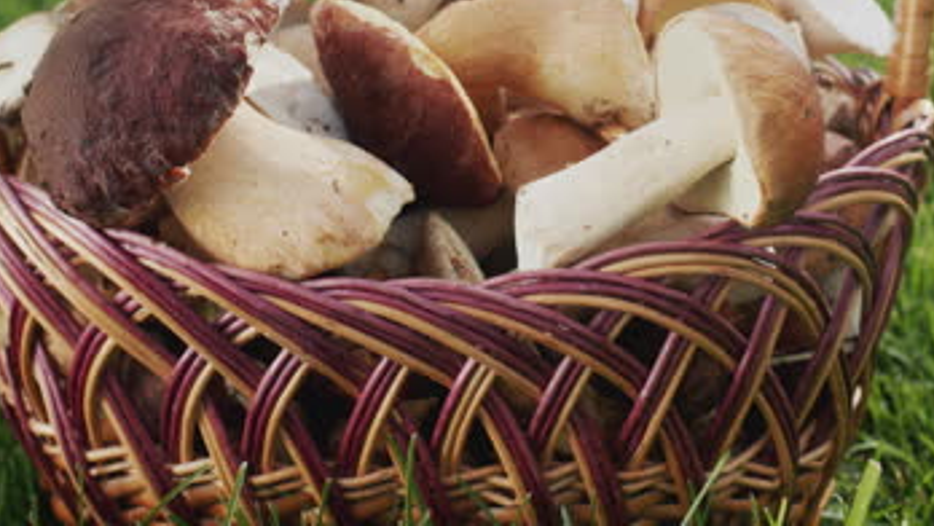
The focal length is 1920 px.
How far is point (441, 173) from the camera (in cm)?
68.6
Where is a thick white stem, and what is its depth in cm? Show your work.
Position in the image: (621, 183)
Edges: (519, 245), (731, 116)
Size in the image = √((731 - 519)² + (245 - 116)²) = 248 px
Physical size ≈ 8.4 cm
Distance = focal length · physical size / size in the image = 1920 · 8.4 / 248 = 65.0 cm
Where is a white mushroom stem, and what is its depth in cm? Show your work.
Position in the image: (285, 199)
Edges: (167, 191), (406, 202)
Size in the image = √((406 - 167)² + (202 - 191)²) = 239 px
Physical size ≈ 8.1 cm
Distance = focal length · physical size / size in the image = 1920 · 8.1 / 239 = 65.1 cm
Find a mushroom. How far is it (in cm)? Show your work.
Position in the image: (691, 146)
Edges: (519, 250), (809, 73)
Size in the image = √((809 - 519)² + (250 - 73)²) = 340 px
Physical size ≈ 11.4 cm
Distance = focal length · physical size / size in the image = 1920 · 11.4 / 340 = 64.4 cm
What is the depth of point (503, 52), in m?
0.714
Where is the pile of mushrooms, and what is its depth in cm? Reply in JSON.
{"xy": [409, 84], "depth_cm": 67.9}
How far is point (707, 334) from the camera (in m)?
0.622
